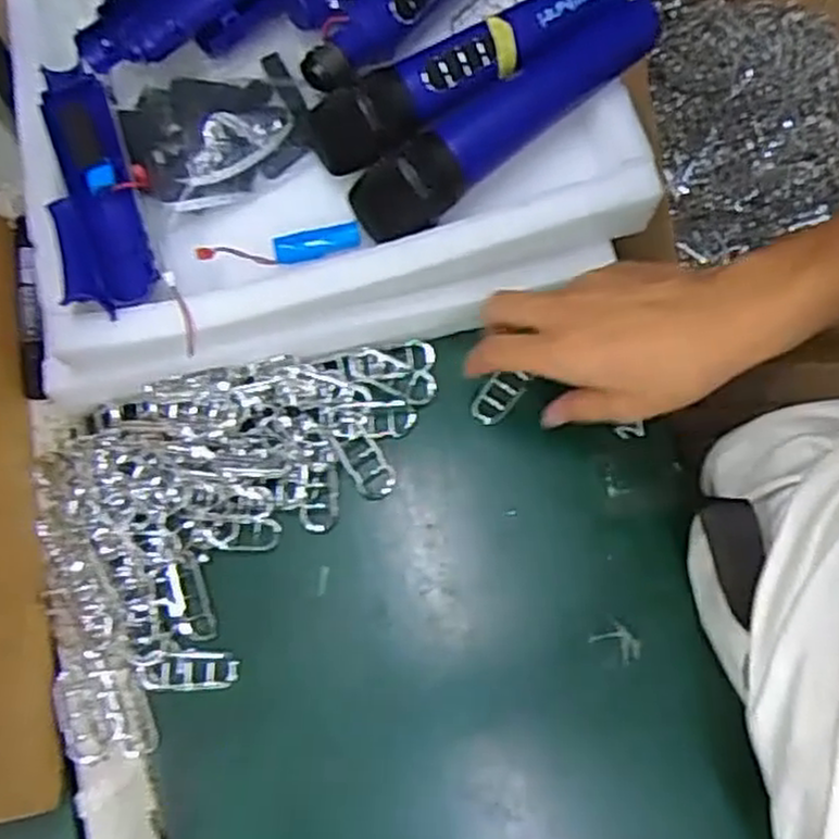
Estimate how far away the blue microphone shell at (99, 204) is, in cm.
47.9
